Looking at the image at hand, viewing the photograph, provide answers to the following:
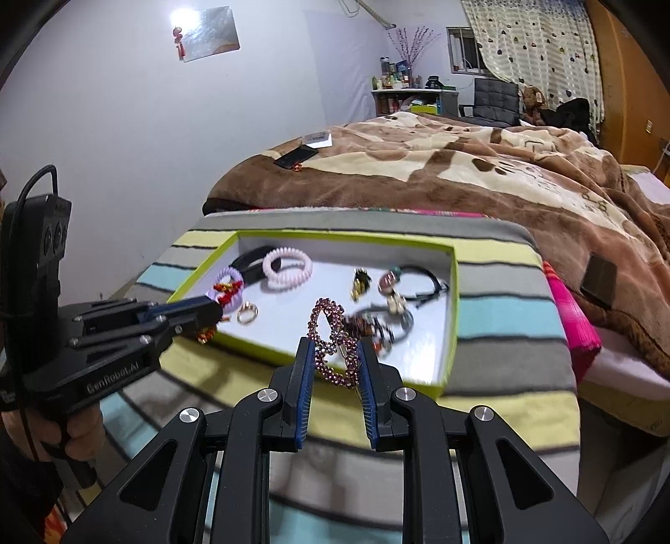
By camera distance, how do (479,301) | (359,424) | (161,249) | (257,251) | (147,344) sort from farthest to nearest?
1. (161,249)
2. (257,251)
3. (479,301)
4. (359,424)
5. (147,344)

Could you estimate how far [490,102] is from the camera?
1.524m

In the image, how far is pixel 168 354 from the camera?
22.9cm

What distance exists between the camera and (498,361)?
0.168 meters

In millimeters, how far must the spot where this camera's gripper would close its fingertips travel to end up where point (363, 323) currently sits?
74

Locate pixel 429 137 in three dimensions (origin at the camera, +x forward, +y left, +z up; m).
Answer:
(0.855, -0.380, 0.571)

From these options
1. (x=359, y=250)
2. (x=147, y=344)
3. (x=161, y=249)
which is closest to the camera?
(x=147, y=344)

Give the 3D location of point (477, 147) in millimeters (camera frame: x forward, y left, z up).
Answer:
(724, -513, 478)

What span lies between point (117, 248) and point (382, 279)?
1541 mm

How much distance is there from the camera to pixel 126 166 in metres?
0.947

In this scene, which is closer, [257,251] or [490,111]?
[257,251]

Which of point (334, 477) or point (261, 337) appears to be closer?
point (334, 477)

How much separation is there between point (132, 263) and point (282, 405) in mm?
1623

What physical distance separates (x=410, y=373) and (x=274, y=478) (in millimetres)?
126

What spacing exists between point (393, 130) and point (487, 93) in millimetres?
1591

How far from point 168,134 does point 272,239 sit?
135.3cm

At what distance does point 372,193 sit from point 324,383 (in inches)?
17.54

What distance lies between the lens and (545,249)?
0.334 meters

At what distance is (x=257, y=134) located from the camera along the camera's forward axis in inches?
57.31

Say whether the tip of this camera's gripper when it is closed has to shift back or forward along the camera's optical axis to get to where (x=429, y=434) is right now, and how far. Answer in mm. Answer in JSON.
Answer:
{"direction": "back", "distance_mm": 70}

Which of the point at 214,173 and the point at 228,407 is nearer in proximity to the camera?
the point at 228,407

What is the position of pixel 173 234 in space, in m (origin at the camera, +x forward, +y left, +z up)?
(1.334, 0.967, 0.283)

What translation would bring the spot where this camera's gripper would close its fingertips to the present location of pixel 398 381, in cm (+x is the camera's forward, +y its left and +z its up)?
(-4.1, -2.3, -0.1)

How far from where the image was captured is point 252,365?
20.8 cm

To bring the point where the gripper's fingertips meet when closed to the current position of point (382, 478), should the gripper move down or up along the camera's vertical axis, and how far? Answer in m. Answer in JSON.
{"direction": "down", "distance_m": 0.089}

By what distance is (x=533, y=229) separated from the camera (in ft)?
1.265

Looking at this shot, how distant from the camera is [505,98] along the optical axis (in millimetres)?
1396
